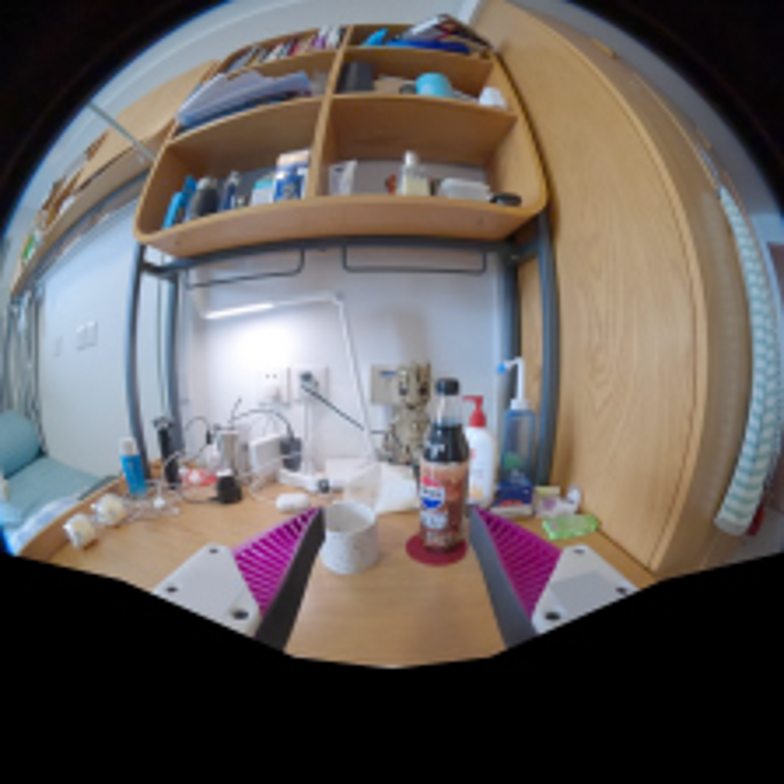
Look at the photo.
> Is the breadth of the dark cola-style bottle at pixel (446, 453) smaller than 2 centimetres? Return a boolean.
False
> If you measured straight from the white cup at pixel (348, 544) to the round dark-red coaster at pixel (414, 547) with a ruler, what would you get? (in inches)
It's about 4.5 inches.
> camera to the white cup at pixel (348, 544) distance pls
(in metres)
Its depth is about 0.330 metres.
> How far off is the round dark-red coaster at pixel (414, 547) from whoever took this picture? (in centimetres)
I'd say 39.6 centimetres.
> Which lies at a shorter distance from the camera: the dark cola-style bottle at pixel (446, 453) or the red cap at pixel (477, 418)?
The closer one is the dark cola-style bottle.
